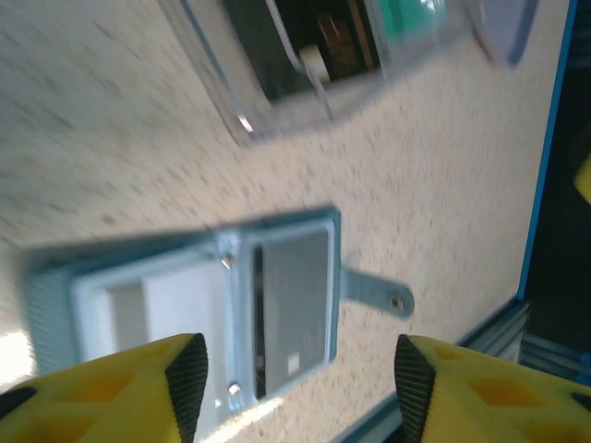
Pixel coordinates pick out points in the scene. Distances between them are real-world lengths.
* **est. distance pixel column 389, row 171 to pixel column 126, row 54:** 17.9 centimetres
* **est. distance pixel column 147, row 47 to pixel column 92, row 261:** 8.3 centimetres
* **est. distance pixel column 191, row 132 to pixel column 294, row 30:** 5.8 centimetres
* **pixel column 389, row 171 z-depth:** 25.2 centimetres
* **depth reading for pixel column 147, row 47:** 13.3 centimetres
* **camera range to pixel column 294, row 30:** 13.9 centimetres
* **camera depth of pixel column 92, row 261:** 13.5 centimetres
